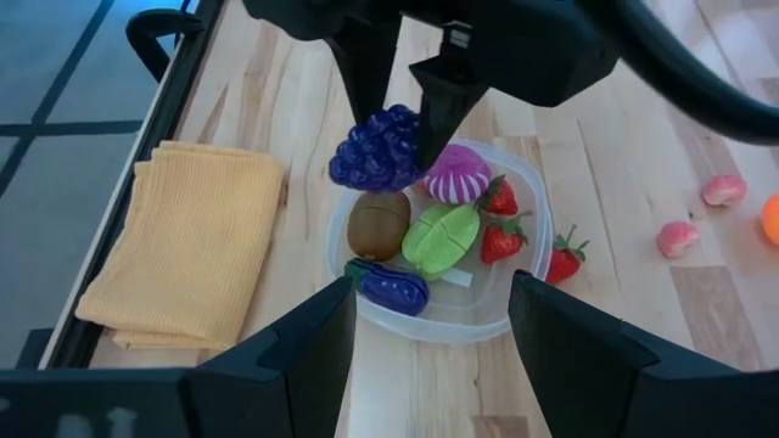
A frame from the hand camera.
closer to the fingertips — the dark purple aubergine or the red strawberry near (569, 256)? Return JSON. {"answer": "dark purple aubergine"}
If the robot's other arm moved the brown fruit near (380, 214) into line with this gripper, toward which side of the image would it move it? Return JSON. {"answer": "right"}
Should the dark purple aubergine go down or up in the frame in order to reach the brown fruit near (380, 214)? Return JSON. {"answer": "up"}
